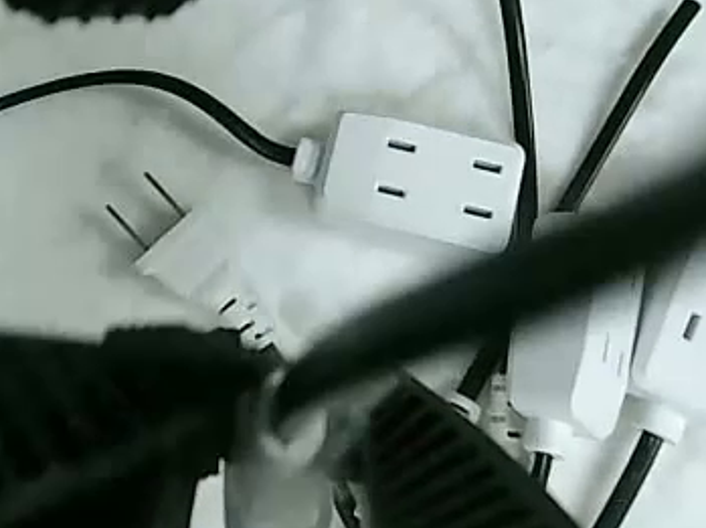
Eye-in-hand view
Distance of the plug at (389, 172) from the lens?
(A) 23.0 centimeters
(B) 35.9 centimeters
A

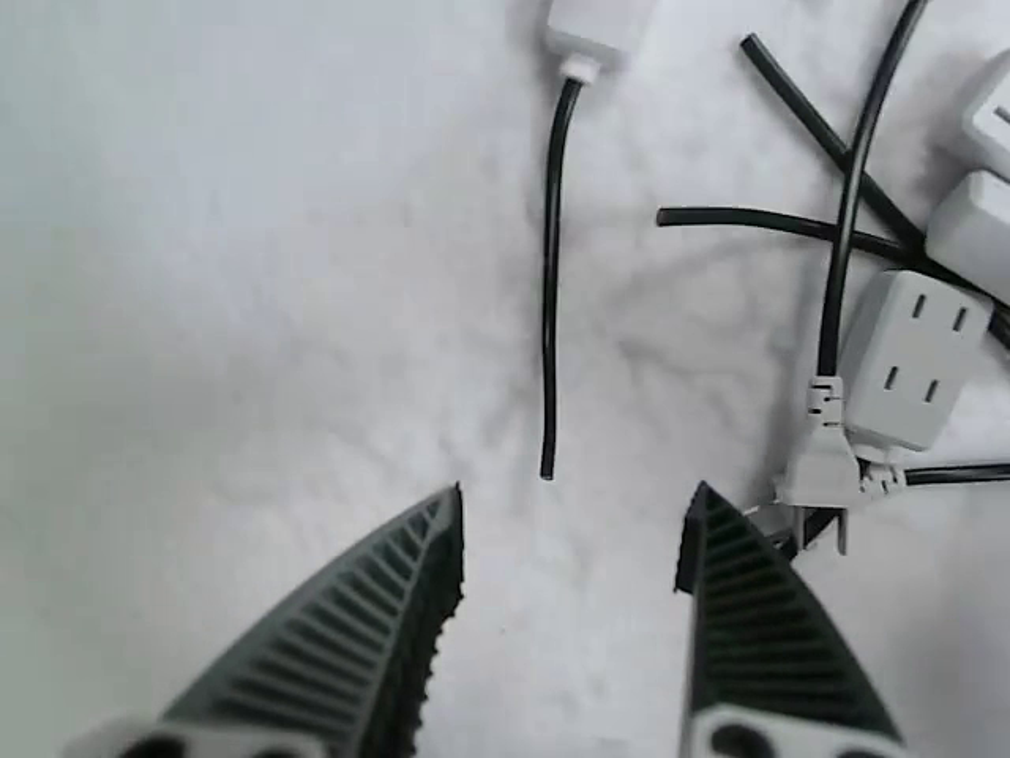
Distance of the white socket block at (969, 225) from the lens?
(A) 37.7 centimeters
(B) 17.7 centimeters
B

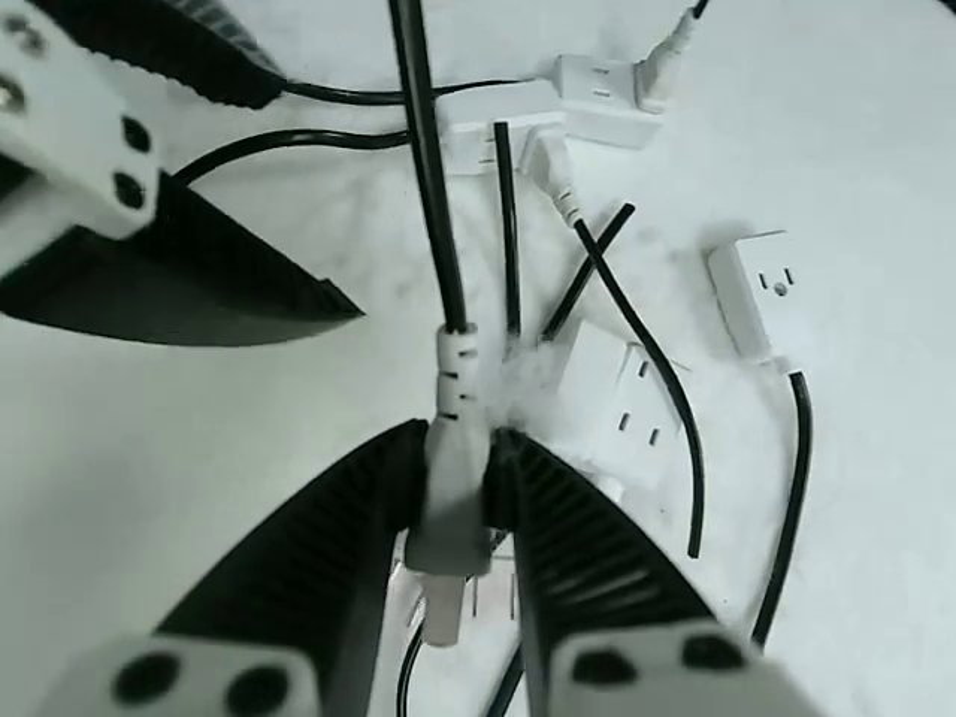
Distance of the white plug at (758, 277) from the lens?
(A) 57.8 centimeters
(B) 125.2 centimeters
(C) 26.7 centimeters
C

